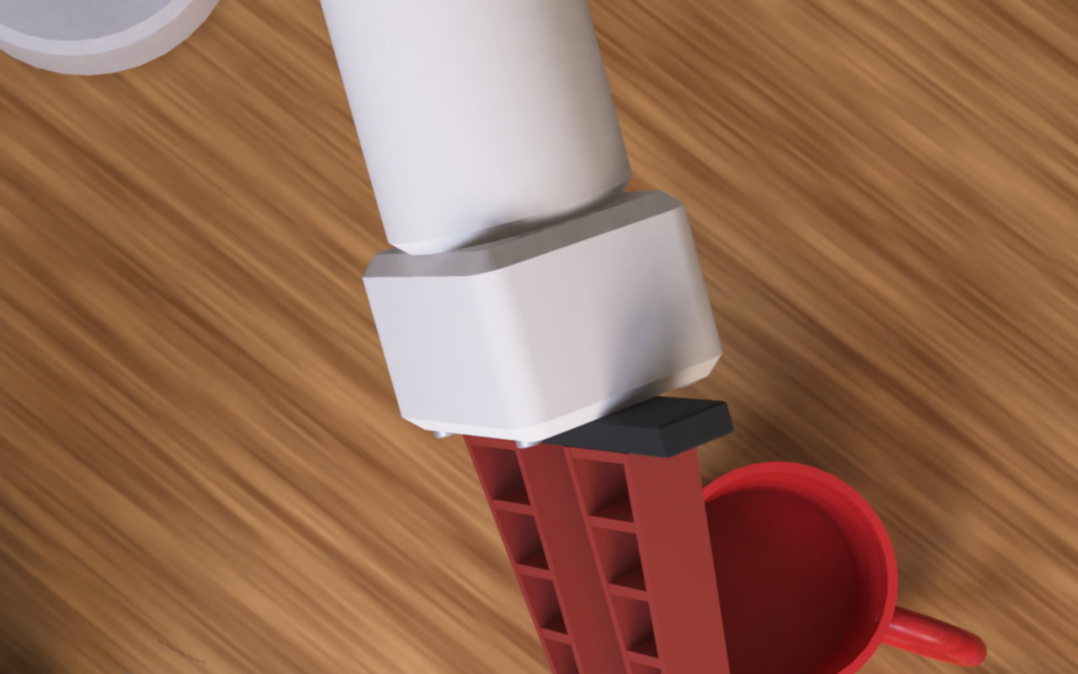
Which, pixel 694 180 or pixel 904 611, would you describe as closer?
pixel 904 611

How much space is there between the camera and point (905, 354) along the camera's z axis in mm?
832

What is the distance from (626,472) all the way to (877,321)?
0.419m

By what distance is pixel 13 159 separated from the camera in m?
0.840

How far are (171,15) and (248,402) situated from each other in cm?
13.5

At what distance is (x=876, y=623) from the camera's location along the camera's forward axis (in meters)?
0.747

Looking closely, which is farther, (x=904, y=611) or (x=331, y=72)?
(x=331, y=72)

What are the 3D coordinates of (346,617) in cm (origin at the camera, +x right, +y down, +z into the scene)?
(-6.6, 9.6, 81.8)

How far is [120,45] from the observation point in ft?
2.669

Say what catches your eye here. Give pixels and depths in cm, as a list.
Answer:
- mug (812, 577): 81.7 cm

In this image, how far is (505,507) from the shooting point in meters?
0.477

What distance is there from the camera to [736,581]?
816mm

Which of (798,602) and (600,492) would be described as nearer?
(600,492)

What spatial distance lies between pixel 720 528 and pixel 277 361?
0.535 feet

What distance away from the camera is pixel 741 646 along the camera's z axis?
81.3 centimetres

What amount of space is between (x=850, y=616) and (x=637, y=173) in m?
0.170

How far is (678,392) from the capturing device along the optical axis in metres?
0.829

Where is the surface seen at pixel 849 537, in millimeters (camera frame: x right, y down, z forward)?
(103, 67, 799)
